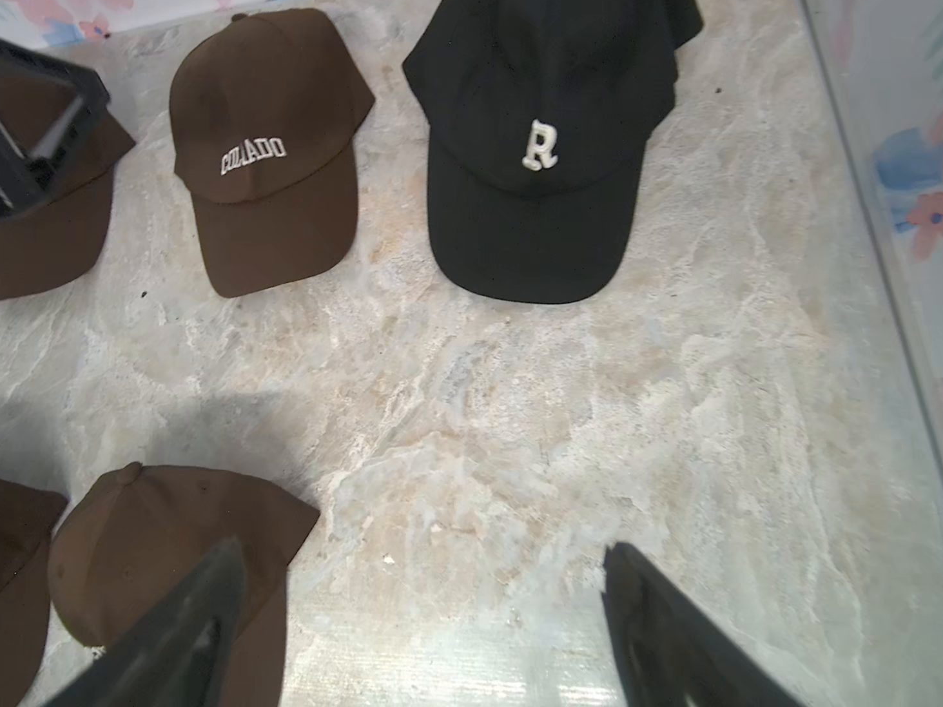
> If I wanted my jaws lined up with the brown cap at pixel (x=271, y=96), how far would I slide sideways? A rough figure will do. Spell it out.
fourteen centimetres to the left
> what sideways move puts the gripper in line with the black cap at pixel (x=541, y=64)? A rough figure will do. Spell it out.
seven centimetres to the right
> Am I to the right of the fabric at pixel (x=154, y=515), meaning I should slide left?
yes
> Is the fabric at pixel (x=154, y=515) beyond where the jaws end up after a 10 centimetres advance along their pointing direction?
yes
